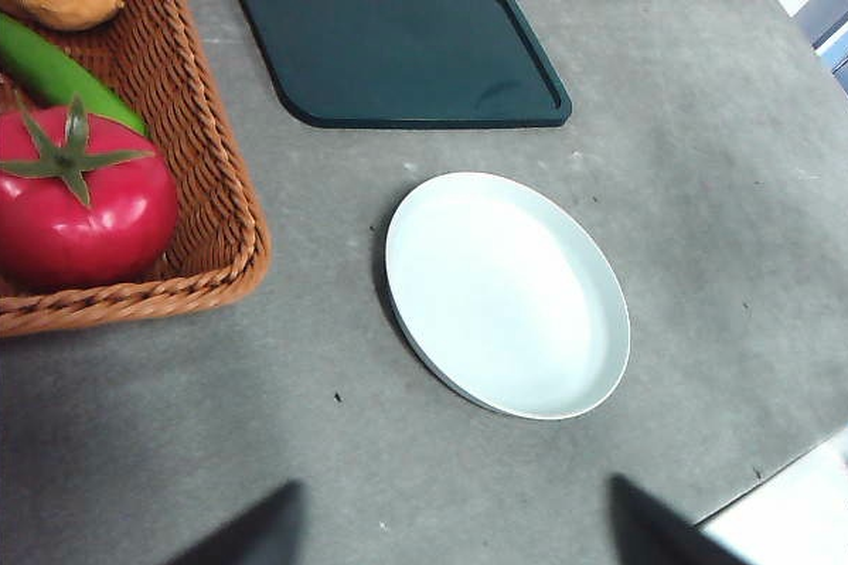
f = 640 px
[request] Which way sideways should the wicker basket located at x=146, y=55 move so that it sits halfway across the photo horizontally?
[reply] right
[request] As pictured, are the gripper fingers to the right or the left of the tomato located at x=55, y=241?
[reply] right
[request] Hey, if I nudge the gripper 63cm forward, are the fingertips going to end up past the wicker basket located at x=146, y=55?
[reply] yep
